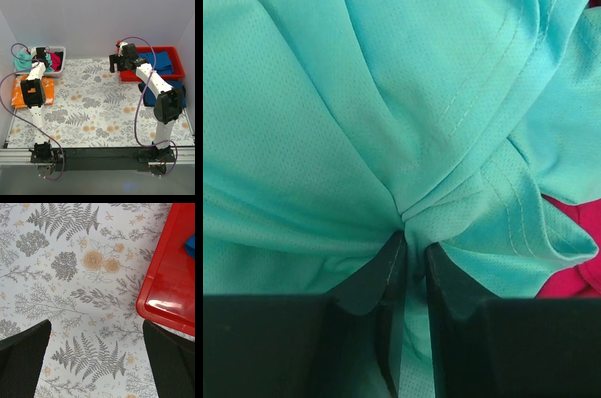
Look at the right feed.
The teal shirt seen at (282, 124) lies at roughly 10.9 centimetres from the camera.
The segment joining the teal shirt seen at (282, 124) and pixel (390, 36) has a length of 4.5 centimetres.
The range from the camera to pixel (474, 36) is 10.6 centimetres.
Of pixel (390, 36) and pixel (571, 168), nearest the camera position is pixel (390, 36).
